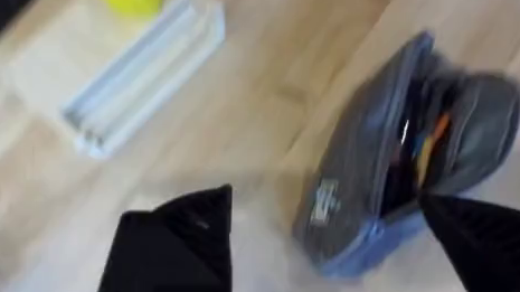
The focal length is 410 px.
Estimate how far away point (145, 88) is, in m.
0.399
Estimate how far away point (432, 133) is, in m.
0.361
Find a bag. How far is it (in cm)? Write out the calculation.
Pixel: (425, 132)
Endpoints: (303, 246), (485, 73)
Apparent size = √((485 − 303)² + (246 − 73)²) = 251 px
Actual size ≈ 21.6 cm
Distance from the camera = focal length × actual size ÷ apparent size = 410 × 21.6 ÷ 251 = 35.3 cm
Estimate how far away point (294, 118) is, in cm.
40.6
